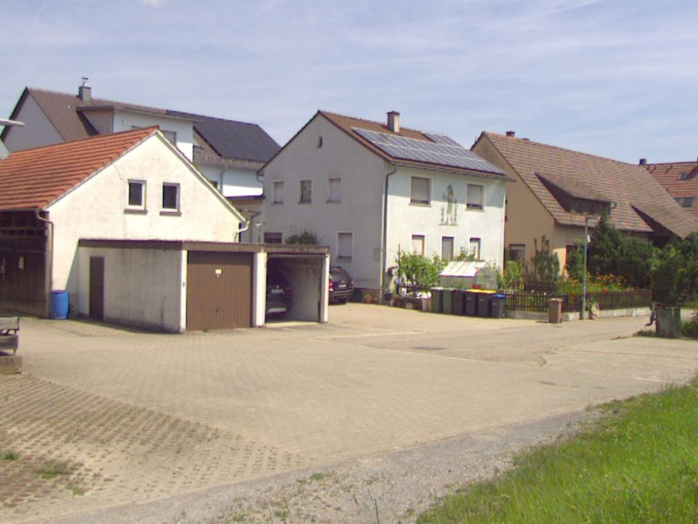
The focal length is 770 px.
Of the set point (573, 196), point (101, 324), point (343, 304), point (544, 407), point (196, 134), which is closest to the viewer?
point (544, 407)

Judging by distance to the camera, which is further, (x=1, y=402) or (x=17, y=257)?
(x=17, y=257)

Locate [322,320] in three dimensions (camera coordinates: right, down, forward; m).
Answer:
(-0.91, 1.87, 25.47)

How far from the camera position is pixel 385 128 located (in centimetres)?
4189

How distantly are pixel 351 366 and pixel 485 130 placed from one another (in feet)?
129

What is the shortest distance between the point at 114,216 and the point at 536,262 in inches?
1212

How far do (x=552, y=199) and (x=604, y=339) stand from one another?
90.2 feet

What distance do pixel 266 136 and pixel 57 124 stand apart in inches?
618

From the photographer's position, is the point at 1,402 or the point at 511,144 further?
the point at 511,144

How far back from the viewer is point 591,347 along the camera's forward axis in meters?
20.6

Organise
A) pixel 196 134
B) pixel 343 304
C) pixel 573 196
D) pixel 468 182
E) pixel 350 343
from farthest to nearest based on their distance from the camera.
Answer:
1. pixel 573 196
2. pixel 196 134
3. pixel 468 182
4. pixel 343 304
5. pixel 350 343

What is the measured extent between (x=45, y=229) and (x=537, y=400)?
59.6 feet

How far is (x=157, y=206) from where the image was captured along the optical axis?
27.4 m

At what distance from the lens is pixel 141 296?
22.5 metres

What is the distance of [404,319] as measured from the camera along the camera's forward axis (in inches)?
1164

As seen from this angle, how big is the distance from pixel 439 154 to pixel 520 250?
12514 mm

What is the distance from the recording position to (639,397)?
40.4 feet

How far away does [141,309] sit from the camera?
73.7 ft

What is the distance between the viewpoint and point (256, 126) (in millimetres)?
51707

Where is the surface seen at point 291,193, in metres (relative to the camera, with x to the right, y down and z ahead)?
(-3.09, -3.49, 40.95)

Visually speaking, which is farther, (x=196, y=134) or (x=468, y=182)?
(x=196, y=134)

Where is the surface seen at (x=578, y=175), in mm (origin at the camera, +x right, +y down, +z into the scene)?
(16018, -5854, 56354)

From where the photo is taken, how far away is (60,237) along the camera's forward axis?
24.6 m
